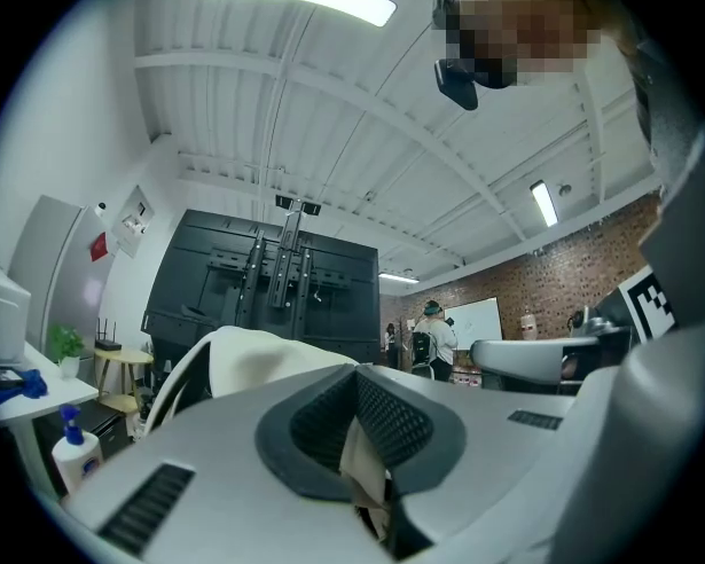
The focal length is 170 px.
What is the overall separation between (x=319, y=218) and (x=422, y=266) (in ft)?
10.68

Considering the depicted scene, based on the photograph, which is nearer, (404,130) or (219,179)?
(404,130)

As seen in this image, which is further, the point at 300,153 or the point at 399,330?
the point at 399,330

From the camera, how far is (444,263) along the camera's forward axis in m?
4.50

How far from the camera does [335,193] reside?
7.728ft

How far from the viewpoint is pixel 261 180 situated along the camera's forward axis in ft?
6.58

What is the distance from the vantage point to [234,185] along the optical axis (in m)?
1.98

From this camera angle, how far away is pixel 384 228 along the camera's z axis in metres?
3.05

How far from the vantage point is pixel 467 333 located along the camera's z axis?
3145 mm

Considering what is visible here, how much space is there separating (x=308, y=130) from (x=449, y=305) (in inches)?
189.00

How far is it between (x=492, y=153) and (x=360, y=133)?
1631mm

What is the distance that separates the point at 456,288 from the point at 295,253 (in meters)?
4.58

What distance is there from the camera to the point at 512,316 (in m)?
2.78

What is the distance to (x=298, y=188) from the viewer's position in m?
2.26

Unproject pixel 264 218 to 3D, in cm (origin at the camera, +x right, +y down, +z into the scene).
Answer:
(-164.1, -117.8, 288.4)

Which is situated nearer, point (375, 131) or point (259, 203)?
point (375, 131)

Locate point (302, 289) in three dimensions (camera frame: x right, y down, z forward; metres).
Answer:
(-0.225, 0.034, 0.751)

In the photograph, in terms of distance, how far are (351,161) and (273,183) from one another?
1.17 meters

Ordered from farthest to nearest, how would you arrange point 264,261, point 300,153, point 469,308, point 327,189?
point 469,308, point 327,189, point 300,153, point 264,261

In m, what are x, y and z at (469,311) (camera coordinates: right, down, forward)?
(2.458, 0.627, 3.199)

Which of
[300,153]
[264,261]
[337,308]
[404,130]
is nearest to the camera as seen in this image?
[264,261]

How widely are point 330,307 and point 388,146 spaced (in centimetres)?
188.9

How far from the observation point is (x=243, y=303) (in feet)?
2.11
